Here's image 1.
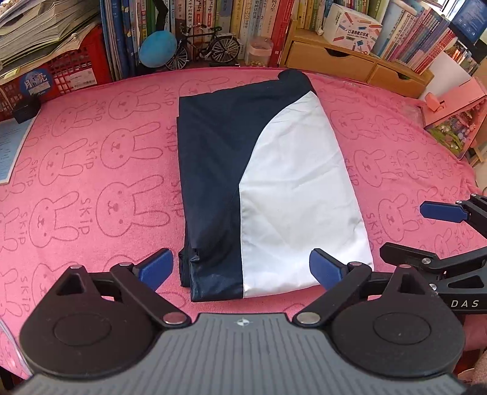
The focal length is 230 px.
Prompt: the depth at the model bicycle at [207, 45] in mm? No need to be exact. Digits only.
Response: 388

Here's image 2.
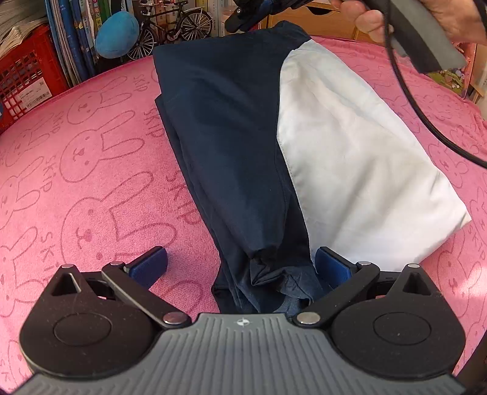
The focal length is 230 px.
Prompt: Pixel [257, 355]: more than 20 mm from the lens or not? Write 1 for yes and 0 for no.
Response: 1

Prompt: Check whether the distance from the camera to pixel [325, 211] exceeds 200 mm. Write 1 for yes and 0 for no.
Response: 0

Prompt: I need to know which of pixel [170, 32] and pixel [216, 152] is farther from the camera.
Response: pixel [170, 32]

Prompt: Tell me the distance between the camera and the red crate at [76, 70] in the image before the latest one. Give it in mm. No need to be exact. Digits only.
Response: 301

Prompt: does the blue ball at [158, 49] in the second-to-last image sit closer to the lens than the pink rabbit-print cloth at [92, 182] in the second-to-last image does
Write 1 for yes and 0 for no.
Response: 0

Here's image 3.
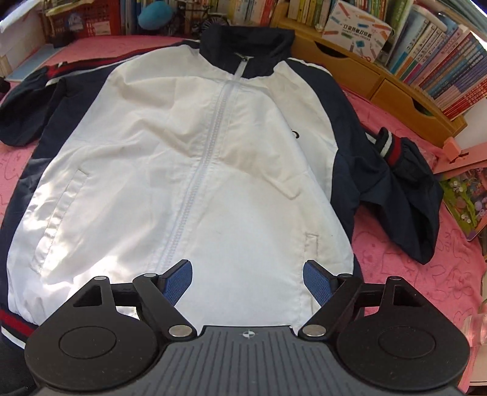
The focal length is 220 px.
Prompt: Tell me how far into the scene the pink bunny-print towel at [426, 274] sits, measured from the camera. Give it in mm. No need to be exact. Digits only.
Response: 303

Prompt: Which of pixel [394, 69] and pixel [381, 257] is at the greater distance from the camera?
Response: pixel [394, 69]

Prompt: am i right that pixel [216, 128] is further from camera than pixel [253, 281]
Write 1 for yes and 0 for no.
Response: 1

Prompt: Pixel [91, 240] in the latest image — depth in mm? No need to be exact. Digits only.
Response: 196

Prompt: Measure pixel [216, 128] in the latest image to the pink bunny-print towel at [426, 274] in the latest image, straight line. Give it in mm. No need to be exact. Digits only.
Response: 431

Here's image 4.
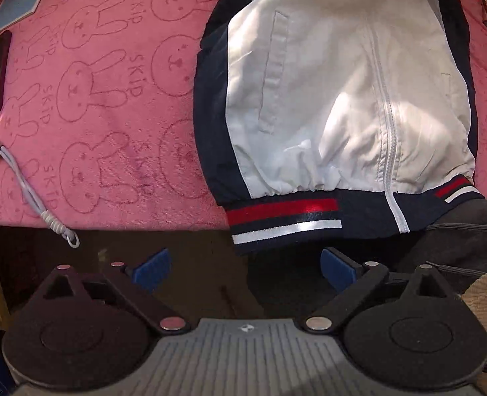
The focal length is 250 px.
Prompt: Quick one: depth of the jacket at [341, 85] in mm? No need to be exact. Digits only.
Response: 208

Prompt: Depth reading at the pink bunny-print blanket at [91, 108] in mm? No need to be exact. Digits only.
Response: 218

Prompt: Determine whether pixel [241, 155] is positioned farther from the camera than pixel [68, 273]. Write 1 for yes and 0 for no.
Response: 1

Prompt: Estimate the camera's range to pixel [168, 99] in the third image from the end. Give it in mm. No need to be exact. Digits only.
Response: 159

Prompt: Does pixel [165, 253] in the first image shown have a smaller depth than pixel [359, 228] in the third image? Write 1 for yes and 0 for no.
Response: 1

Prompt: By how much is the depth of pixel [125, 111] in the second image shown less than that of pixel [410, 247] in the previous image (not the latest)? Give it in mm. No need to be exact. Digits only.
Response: 65

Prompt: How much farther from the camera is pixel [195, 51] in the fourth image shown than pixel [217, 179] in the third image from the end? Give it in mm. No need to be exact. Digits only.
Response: 101

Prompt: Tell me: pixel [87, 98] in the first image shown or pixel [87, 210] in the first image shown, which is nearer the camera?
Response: pixel [87, 210] in the first image shown

